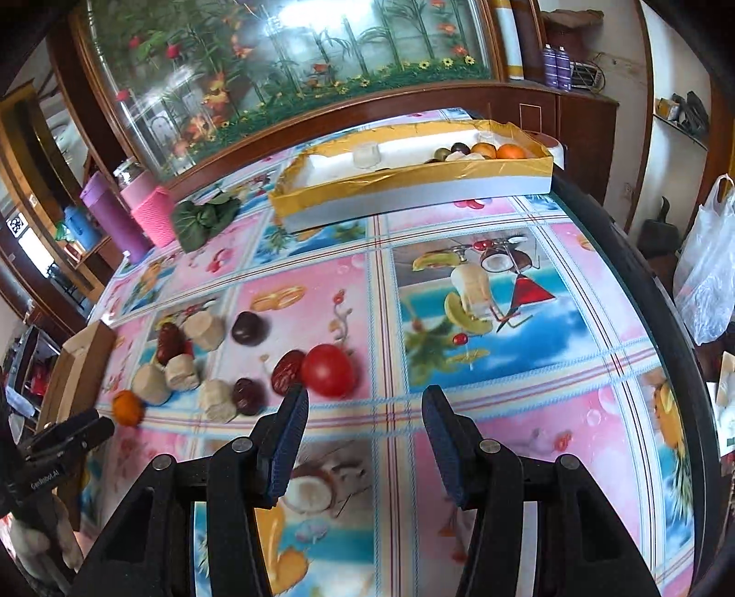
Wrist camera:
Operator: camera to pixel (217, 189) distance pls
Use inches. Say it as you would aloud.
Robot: Nineteen inches
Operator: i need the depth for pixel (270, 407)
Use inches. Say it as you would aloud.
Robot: Seven inches
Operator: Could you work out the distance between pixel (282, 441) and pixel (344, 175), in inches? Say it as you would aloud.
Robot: Fourteen inches
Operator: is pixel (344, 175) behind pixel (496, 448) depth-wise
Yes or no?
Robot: Yes
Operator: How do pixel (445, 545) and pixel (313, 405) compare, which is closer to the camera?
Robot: Pixel (445, 545)
